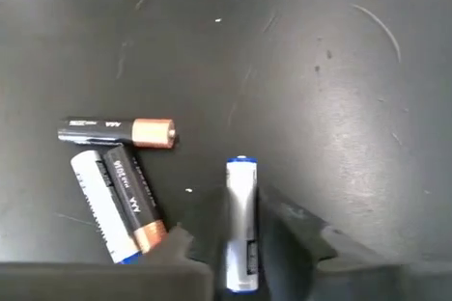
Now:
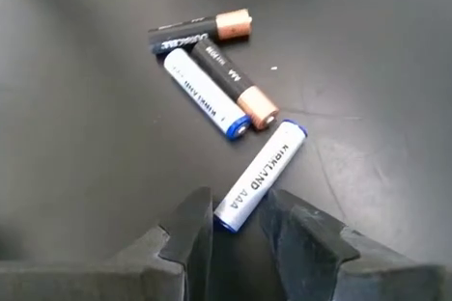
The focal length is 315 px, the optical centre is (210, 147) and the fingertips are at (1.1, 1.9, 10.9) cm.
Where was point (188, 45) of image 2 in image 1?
[102, 147]
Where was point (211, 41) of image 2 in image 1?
[125, 150]
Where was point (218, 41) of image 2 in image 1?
[135, 148]
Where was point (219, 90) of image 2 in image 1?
[118, 214]
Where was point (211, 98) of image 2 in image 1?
[105, 227]
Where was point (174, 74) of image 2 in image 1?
[78, 180]
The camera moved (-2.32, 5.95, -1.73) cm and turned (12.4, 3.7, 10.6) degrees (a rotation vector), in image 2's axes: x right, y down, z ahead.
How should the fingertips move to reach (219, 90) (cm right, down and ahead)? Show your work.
In image 1: (118, 214)
Lens distortion: small
Corrected for the turn = (118, 214) rotated by (-12.4, -3.7, -10.6) degrees = (109, 312)
Parallax in y = 312 - 90 = 222 px
Pixels from centre = 312 - 147 = 165 px
Depth = (focal length × move down - pixels from centre × move ahead) / parallax = (315 × 5.95 - 165 × (-1.73)) / 222 = (1874.25 - (-285.45)) / 222 = 2159.7 / 222 = 9.7 cm
Right of the camera = (x - centre x) × depth / focal length = (219 - 210) × 9.7 / 315 = 0.3 cm
Down from the camera = (y - centre y) × depth / focal length = (90 - 147) × 9.7 / 315 = -1.8 cm
Offset = (right, down, depth) - fingertips = (0.3, -1.8, 9.7) - (1.1, 1.9, 10.9) = (-0.8, -3.7, -1.2) cm
Between the fingers? no
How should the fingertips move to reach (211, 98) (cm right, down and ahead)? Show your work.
In image 1: (105, 227)
Lens distortion: small
Corrected for the turn = (105, 227) rotated by (-12.4, -3.7, -10.6) degrees = (96, 331)
Parallax in y = 331 - 98 = 233 px
Pixels from centre = 331 - 147 = 184 px
Depth = (focal length × move down - pixels from centre × move ahead) / parallax = (315 × 5.95 - 184 × (-1.73)) / 233 = (1874.25 - (-318.32)) / 233 = 2192.57 / 233 = 9.4 cm
Right of the camera = (x - centre x) × depth / focal length = (211 - 210) × 9.4 / 315 = 0.0 cm
Down from the camera = (y - centre y) × depth / focal length = (98 - 147) × 9.4 / 315 = -1.5 cm
Offset = (right, down, depth) - fingertips = (0.0, -1.5, 9.4) - (1.1, 1.9, 10.9) = (-1.1, -3.4, -1.5) cm
Between the fingers? no
